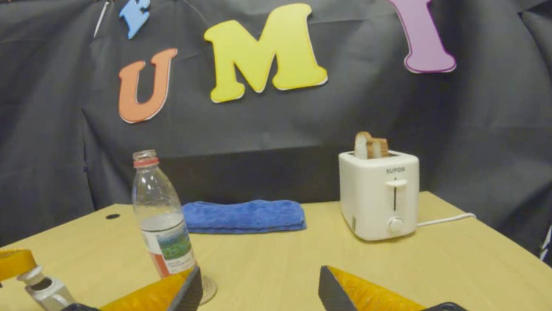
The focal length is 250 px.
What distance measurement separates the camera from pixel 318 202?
715mm

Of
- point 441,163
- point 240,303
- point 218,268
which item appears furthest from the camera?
point 441,163

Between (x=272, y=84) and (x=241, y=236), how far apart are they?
49.5cm

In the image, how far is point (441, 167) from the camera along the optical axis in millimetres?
607

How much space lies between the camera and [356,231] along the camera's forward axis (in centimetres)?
43.1

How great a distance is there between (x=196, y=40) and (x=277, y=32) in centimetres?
30.1

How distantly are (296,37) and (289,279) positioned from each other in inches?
28.13

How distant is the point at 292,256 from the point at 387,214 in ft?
0.628

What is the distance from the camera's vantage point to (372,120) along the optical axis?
0.648m

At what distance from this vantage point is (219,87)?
2.487 ft

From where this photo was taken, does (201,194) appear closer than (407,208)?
No

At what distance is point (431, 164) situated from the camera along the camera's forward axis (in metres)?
0.620

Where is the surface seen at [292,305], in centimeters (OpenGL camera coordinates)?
(2.4, -20.9, -25.3)

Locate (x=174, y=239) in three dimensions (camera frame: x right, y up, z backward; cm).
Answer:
(-11.9, -11.0, -25.5)

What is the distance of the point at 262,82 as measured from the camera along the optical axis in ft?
2.368

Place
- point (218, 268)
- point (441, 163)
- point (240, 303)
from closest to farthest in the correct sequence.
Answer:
point (240, 303)
point (218, 268)
point (441, 163)

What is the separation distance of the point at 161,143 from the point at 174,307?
837mm

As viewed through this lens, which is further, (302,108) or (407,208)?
(302,108)

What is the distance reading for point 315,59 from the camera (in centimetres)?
67.1

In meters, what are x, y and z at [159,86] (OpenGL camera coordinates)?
(-0.430, 0.310, -0.824)

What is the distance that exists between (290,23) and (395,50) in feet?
1.071

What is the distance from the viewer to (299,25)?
2.186 feet
